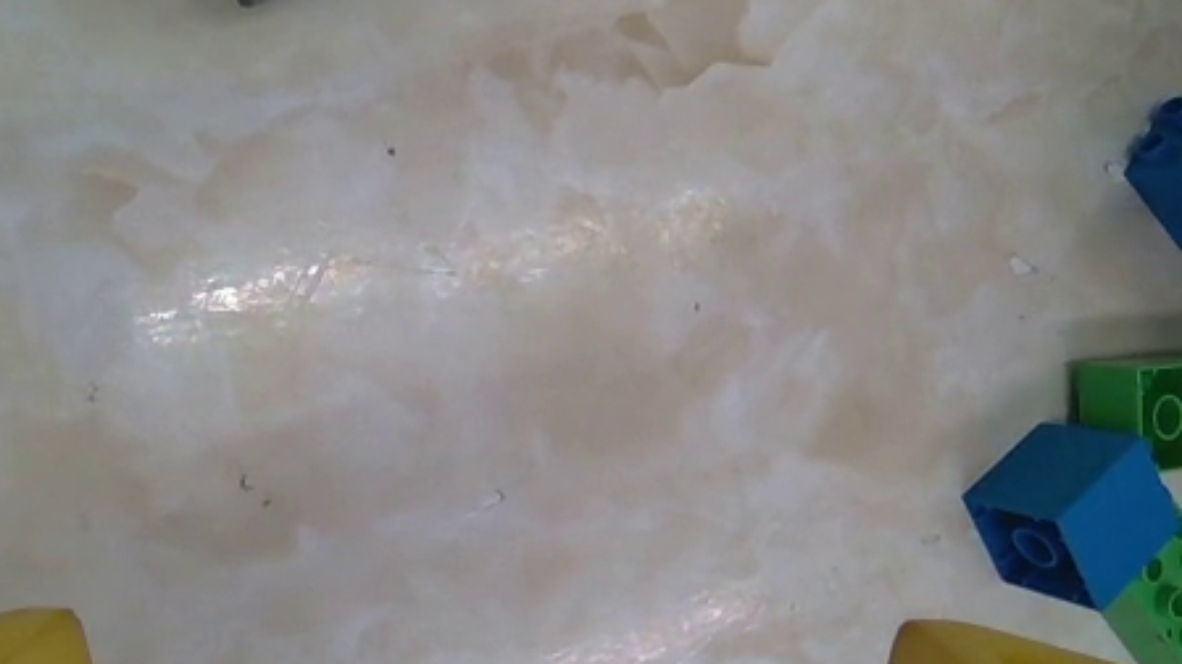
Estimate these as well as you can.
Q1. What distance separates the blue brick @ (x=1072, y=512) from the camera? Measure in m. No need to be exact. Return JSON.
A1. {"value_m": 0.27}

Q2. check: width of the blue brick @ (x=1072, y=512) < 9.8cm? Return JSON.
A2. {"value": true}

